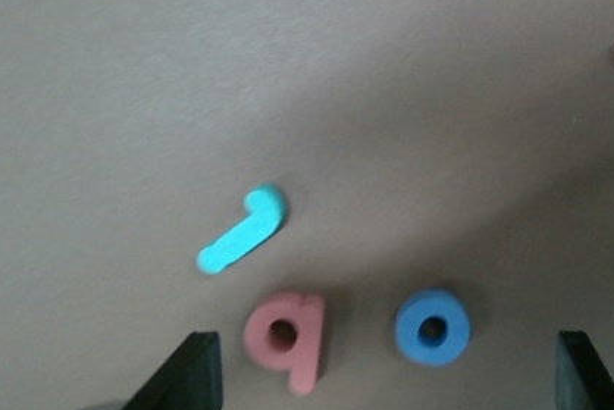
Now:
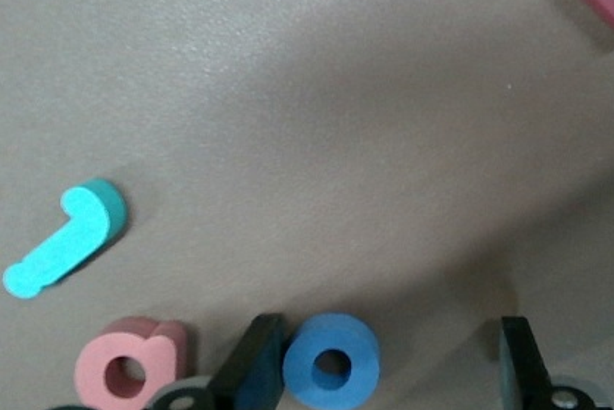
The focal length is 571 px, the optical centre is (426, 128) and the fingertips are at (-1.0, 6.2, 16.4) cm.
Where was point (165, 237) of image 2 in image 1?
[314, 229]
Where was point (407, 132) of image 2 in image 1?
[497, 154]
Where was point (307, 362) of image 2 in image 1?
[414, 327]
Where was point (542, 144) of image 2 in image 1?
[598, 164]
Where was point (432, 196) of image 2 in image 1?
[515, 201]
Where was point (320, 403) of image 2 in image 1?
[424, 358]
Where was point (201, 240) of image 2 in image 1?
[341, 232]
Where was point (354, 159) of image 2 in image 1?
[458, 172]
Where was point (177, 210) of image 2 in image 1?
[323, 209]
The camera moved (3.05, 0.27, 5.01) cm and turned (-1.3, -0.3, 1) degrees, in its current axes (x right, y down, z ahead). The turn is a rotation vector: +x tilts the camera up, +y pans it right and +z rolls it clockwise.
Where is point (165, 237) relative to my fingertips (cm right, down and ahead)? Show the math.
In image 1: (314, 229)
Lens distortion: small
Corrected for the turn = (314, 229) rotated by (1.3, 0.3, -1) degrees = (319, 217)
Disparity in x = 319 - 165 = 154 px
Pixels from centre = 319 - 426 = -107 px
Depth = (focal length * move right - pixels from centre * move ahead) / disparity = (571 * 3.05 - (-107) * 5.01) / 154 = (1741.55 - (-536.07)) / 154 = 2277.62 / 154 = 14.8 cm
Right of the camera = (x - centre x) * depth / focal length = (165 - 426) * 14.8 / 571 = -6.8 cm
Down from the camera = (y - centre y) * depth / focal length = (237 - 128) * 14.8 / 571 = 2.8 cm
Offset = (right, down, depth) - fingertips = (-6.8, 2.8, 14.8) - (-1.0, 6.2, 16.4) = (-5.8, -3.4, -1.6) cm
Between the fingers? no
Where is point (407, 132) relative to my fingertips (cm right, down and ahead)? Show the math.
In image 1: (497, 154)
Lens distortion: small
Corrected for the turn = (497, 154) rotated by (1.3, 0.3, -1) degrees = (500, 140)
Disparity in x = 500 - 407 = 93 px
Pixels from centre = 500 - 426 = 74 px
Depth = (focal length * move right - pixels from centre * move ahead) / disparity = (571 * 3.05 - 74 * 5.01) / 93 = (1741.55 - 370.74) / 93 = 1370.81 / 93 = 14.7 cm
Right of the camera = (x - centre x) * depth / focal length = (407 - 426) * 14.7 / 571 = -0.5 cm
Down from the camera = (y - centre y) * depth / focal length = (132 - 128) * 14.7 / 571 = 0.1 cm
Offset = (right, down, depth) - fingertips = (-0.5, 0.1, 14.7) - (-1.0, 6.2, 16.4) = (0.5, -6.1, -1.7) cm
Between the fingers? no
